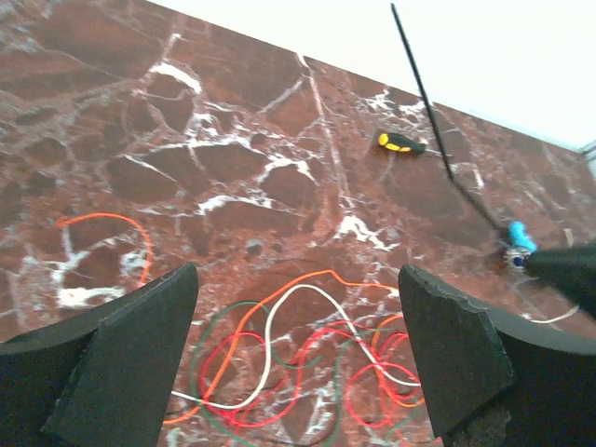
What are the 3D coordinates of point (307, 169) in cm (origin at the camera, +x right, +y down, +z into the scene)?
(1.1, -7.0, 46.5)

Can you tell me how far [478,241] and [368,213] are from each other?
0.19 meters

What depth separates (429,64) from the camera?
0.61m

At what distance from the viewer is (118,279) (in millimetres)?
323

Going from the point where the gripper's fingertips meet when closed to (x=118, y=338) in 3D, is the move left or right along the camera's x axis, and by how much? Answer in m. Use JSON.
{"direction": "left", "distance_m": 0.036}

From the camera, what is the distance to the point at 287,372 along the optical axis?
0.34 m

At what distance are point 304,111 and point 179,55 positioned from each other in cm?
17.8

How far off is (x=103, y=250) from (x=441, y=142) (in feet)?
1.72

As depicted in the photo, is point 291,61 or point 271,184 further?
point 291,61

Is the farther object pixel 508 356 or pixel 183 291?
pixel 183 291

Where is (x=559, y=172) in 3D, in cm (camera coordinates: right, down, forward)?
(52.1, -10.4, 72.2)

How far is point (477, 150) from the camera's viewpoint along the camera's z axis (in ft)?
2.10

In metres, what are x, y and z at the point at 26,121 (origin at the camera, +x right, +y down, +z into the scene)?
(-0.266, -0.101, 0.351)

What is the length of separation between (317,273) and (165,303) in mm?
299

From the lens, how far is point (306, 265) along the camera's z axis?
0.40m

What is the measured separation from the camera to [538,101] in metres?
0.69

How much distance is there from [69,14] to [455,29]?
535 mm

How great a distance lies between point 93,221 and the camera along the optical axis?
33.6cm

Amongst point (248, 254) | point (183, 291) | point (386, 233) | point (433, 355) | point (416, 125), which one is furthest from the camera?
point (416, 125)

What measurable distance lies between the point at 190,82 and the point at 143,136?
10.6 centimetres

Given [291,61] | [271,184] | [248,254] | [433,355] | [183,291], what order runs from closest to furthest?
[433,355], [183,291], [248,254], [271,184], [291,61]

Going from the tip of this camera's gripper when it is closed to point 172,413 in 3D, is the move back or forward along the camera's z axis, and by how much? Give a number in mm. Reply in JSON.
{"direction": "forward", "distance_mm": 146}

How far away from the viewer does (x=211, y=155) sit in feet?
1.37

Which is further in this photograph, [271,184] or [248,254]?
[271,184]

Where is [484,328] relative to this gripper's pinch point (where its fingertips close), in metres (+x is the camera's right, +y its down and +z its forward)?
(0.048, 0.005, -0.069)

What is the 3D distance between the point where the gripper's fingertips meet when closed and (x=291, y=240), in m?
0.26

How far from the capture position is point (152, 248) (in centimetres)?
34.6
